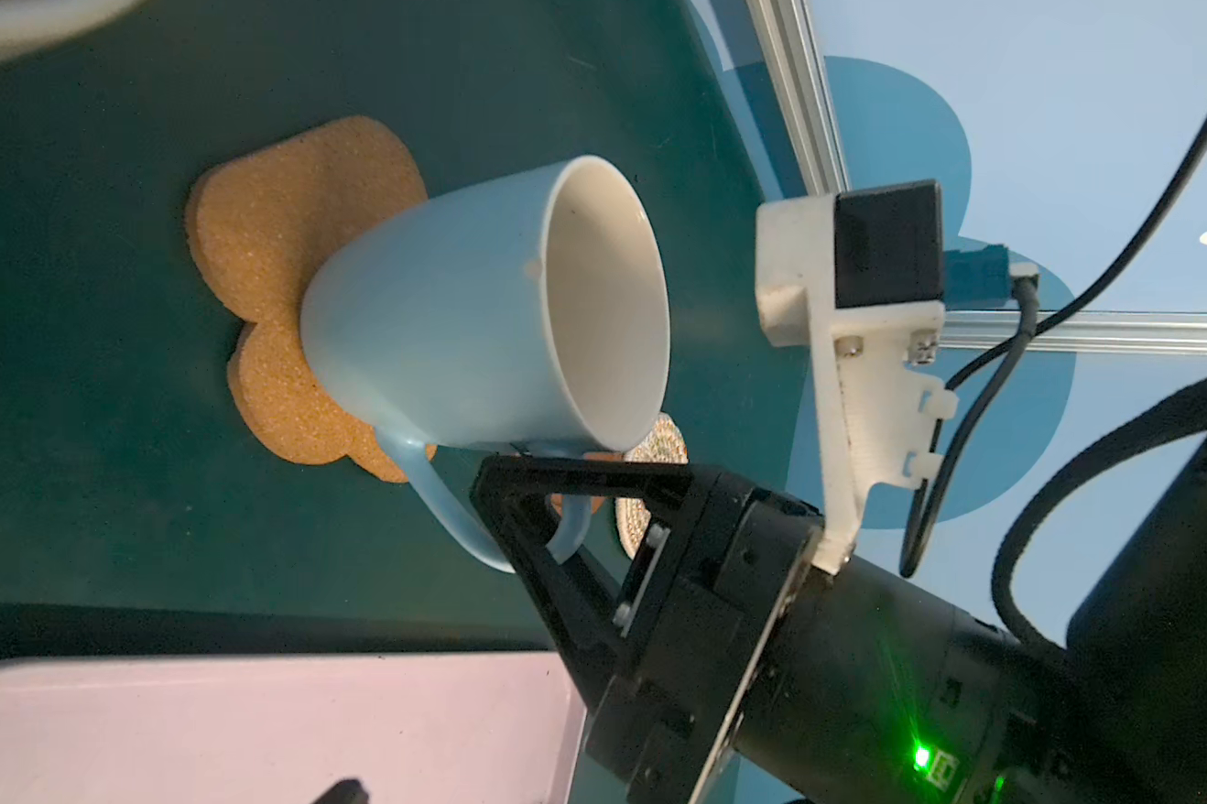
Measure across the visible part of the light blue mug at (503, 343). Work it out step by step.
Real span ≈ 11.0 cm
Edge pixels: (382, 448), (649, 218)
Span in the image = √((649 − 382)² + (448 − 218)²) = 352 px
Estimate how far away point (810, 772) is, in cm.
12.9
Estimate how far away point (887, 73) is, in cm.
46.9
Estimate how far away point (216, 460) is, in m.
0.190
